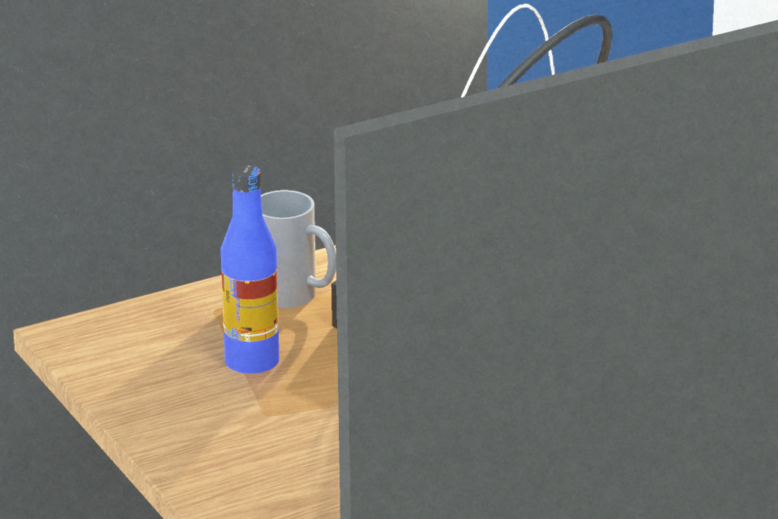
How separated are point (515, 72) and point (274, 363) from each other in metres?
0.418

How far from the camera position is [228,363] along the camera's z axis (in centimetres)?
352.6

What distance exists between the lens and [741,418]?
3039mm

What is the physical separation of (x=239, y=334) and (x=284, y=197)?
222 millimetres

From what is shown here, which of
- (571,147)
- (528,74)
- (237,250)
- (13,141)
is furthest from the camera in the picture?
(528,74)

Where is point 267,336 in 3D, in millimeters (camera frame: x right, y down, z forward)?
(-132, 84, 3502)

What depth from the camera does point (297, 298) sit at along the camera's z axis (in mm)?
3643

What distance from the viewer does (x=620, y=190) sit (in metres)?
2.846

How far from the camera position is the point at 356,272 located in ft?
8.995

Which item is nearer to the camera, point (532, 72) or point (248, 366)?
point (248, 366)

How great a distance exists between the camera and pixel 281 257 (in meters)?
3.614

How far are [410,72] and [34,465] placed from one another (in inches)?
26.32

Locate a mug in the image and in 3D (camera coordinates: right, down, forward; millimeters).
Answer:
[296,246], at (-104, -15, 3610)

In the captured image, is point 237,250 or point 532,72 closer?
point 237,250

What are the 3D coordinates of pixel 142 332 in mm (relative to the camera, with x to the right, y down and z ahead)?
(-275, 81, 3599)

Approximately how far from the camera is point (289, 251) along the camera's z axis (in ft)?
11.848

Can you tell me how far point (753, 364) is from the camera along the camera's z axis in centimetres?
301.6

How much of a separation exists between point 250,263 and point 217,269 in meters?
0.526
